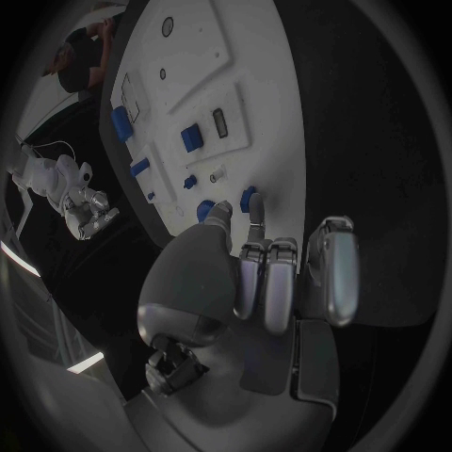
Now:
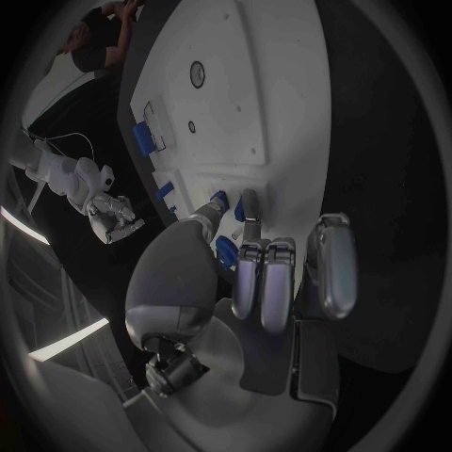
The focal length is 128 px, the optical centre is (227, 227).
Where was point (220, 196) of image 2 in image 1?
[192, 126]
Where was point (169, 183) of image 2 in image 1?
[145, 159]
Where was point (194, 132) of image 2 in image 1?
[165, 78]
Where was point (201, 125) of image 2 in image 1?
[171, 66]
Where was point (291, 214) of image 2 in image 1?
[270, 108]
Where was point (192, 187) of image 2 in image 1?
[167, 153]
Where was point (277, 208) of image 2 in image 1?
[254, 111]
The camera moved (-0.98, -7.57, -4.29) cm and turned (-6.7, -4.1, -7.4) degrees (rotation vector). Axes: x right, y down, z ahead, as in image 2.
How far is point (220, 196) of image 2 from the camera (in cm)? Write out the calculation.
Match in image 1: (192, 126)
Lens distortion: too large to triangulate
Depth ≈ 15.5 cm
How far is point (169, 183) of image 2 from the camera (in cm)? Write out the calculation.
Match in image 1: (145, 159)
Lens distortion: too large to triangulate
Depth ≈ 24.4 cm
